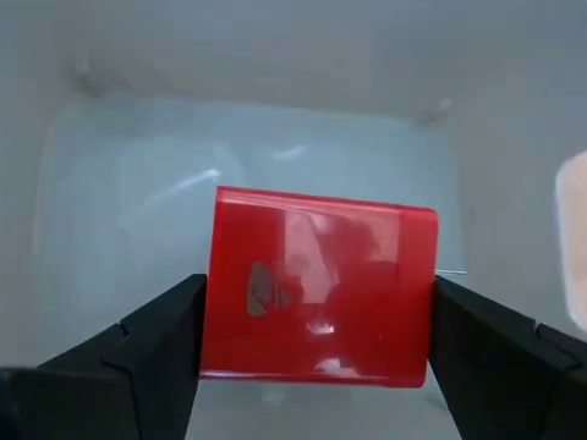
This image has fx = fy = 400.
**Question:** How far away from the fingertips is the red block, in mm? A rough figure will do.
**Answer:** Looks like 26 mm.

